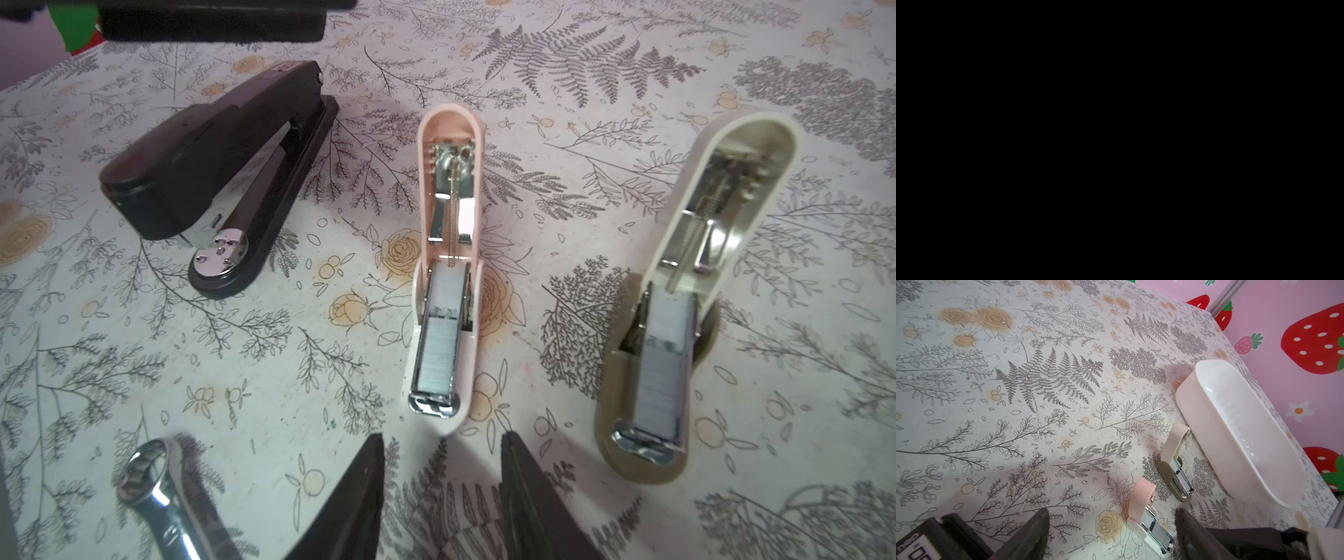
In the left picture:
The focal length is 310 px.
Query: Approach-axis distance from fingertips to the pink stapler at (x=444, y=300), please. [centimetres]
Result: 4.5
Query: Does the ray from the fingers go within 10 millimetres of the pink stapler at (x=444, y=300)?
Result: No
